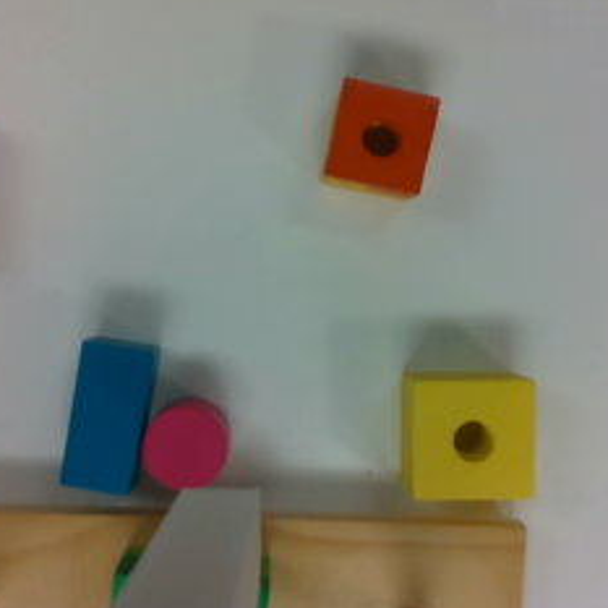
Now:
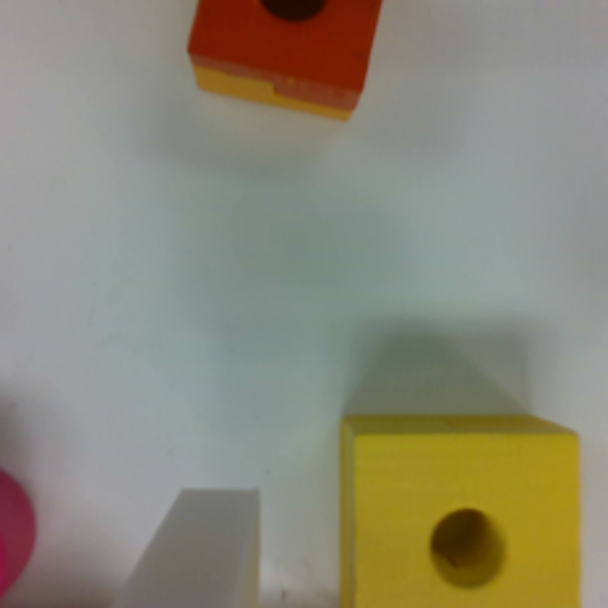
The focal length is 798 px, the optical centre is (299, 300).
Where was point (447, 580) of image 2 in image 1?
[462, 458]
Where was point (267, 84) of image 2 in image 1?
[364, 185]
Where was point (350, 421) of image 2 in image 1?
[409, 375]
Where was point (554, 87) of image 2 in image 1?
[526, 181]
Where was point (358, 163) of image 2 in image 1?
[412, 225]
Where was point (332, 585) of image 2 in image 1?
[396, 467]
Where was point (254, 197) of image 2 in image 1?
[351, 246]
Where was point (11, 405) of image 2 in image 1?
[215, 365]
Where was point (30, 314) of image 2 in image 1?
[224, 314]
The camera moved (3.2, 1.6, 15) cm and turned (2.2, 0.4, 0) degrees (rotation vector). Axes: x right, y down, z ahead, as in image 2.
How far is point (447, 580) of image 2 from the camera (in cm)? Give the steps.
Same point in image 1: (462, 458)
Lens distortion: small
Corrected for the turn = (462, 458) rotated by (-2.2, -0.4, 0) degrees = (458, 490)
Parallax in y = 490 − 580 = -90 px
Pixels from centre = 490 − 300 = 190 px
Depth = (focal length × move down − pixels from centre × move ahead) / parallax = (798 × 1.6 − 190 × 15) / (-90) = (1276.8 − 2850) / (-90) = -1573.2 / (-90) = 17.5 cm
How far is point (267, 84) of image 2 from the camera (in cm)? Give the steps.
Same point in image 1: (364, 185)
Lens distortion: small
Corrected for the turn = (364, 185) rotated by (-2.2, -0.4, 0) degrees = (358, 216)
Parallax in y = 216 − 84 = 132 px
Pixels from centre = 216 − 300 = -84 px
Depth = (focal length × move down − pixels from centre × move ahead) / parallax = (798 × 1.6 − (-84) × 15) / 132 = (1276.8 − (-1260)) / 132 = 2536.8 / 132 = 19.2 cm
